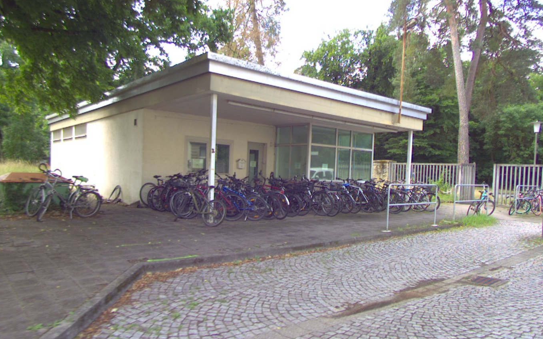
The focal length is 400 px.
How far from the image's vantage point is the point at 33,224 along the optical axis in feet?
25.6

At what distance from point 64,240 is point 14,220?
2.50 meters

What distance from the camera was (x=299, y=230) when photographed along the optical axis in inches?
356

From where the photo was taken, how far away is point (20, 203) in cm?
938

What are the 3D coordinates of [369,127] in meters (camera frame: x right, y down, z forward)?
(3.86, -1.58, 15.95)

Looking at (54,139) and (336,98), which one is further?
(54,139)

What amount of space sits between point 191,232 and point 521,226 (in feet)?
35.0

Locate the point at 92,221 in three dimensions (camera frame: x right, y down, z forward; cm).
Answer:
(-399, 111, 862)

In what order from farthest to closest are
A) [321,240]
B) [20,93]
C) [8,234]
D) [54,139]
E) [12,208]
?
[54,139] → [20,93] → [12,208] → [321,240] → [8,234]

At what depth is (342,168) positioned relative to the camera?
1543 cm

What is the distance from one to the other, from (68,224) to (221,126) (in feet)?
23.0

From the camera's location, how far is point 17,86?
13.7 meters

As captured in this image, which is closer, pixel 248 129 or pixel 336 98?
pixel 336 98

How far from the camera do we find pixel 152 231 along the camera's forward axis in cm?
779

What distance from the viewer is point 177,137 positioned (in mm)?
12959

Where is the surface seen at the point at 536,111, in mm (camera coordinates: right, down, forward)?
(31752, -6675, 49401)

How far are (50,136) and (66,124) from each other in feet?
12.4

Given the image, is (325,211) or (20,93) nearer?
(325,211)

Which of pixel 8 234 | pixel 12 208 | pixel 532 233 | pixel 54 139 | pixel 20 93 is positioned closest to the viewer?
pixel 8 234

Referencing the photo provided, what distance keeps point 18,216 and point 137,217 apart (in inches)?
102

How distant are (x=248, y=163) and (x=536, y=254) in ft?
30.9

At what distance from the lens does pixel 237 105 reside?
1133 cm

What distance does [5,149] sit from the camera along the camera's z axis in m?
38.4
